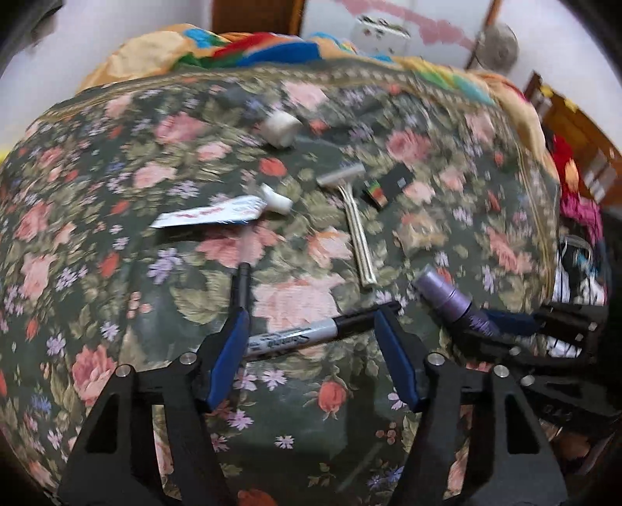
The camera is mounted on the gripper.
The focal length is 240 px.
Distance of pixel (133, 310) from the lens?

4.9 in

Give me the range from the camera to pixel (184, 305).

5.3 in

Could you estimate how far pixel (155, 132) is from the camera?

8.3 in

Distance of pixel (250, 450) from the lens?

3.7 in

